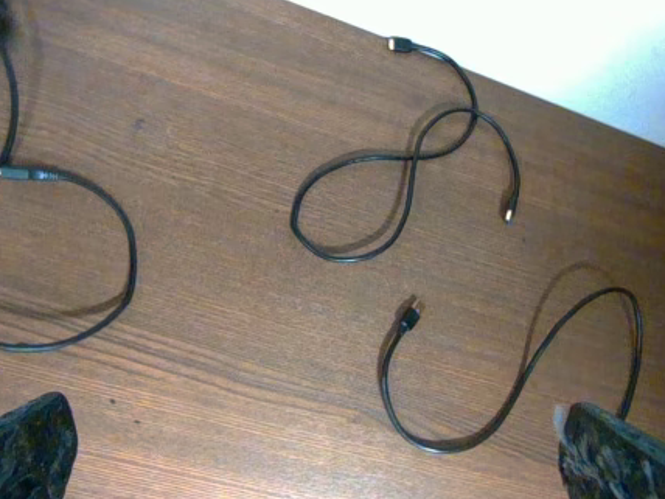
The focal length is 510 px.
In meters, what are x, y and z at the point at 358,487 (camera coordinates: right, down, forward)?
(0.023, 0.209, 0.447)

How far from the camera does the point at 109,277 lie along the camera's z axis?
0.431m

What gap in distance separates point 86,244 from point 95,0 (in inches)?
9.94

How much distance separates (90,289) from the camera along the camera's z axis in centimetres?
42.4

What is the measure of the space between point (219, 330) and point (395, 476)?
206 mm

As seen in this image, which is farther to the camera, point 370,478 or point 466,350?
point 466,350

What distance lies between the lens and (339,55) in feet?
1.832

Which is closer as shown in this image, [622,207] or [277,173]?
[277,173]

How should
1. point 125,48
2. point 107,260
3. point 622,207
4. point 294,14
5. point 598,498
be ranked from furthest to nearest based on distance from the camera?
point 622,207, point 294,14, point 125,48, point 107,260, point 598,498

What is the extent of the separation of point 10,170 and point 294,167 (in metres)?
0.254

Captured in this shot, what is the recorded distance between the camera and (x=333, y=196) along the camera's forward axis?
1.679ft

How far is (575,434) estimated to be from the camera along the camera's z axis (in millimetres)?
92

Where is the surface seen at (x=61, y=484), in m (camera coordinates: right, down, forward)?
(-0.050, 0.043, 0.092)

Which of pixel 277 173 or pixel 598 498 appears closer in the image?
pixel 598 498

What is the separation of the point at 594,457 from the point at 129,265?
41.7 cm

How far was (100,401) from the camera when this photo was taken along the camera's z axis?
40.5cm

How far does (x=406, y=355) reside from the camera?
491 millimetres

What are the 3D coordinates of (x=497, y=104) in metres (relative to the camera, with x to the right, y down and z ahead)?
(0.199, -0.174, 0.605)

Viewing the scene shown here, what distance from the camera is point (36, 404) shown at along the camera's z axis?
8.4cm

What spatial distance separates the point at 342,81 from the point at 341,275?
21.8cm

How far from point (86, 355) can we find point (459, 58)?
1.661 ft

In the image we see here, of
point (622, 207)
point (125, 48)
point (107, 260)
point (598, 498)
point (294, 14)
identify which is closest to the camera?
point (598, 498)

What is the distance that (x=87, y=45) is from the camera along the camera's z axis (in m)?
0.477
